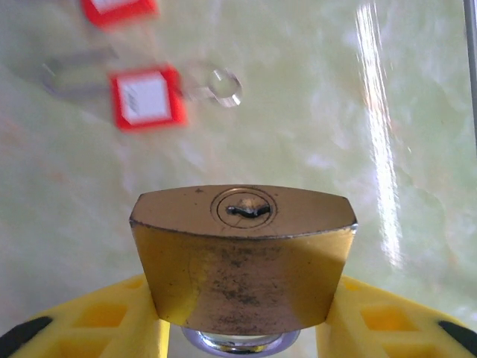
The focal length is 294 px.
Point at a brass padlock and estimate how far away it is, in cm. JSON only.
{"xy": [242, 257], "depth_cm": 5.9}
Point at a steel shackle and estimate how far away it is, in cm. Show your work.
Location: (240, 342)
Endpoints: (190, 342), (291, 344)
Span in the image = √((291 − 190)² + (344 − 342)²) = 101 px
Real span ≈ 2.9 cm
Depth = focal length × real span ÷ span in the image = 294 × 2.9 ÷ 101 = 8.4 cm
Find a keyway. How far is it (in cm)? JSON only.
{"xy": [244, 209], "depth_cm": 6.3}
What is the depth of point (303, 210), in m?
0.063
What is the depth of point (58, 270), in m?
0.237
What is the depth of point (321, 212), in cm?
6.2
